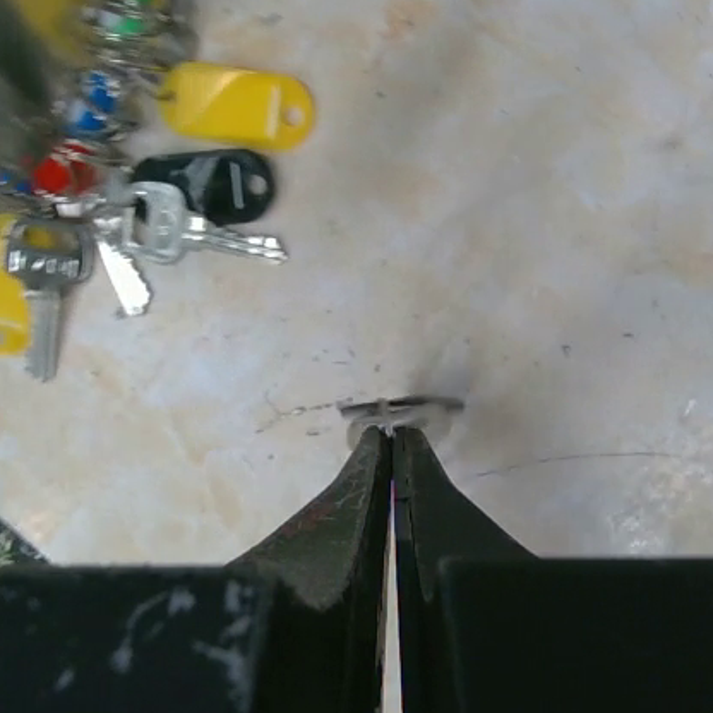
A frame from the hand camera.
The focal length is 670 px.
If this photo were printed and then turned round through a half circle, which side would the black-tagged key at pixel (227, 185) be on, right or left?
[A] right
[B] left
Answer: A
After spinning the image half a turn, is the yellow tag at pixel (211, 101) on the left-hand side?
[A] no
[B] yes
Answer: A
